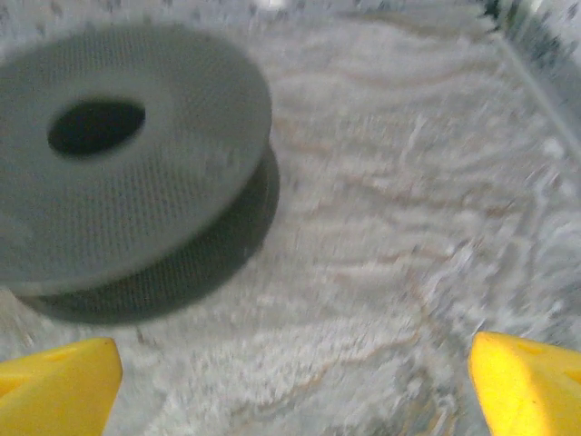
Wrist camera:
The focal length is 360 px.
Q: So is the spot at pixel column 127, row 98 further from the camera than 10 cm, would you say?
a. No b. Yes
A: b.
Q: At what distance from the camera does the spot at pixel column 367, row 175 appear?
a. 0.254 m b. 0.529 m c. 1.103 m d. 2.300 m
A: a.
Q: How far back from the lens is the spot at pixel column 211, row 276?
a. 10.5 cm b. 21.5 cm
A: b.
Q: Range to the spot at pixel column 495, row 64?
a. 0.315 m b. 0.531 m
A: a.
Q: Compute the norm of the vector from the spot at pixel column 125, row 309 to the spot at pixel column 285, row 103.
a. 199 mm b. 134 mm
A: a.
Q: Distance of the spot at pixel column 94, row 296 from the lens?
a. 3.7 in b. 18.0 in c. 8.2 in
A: c.
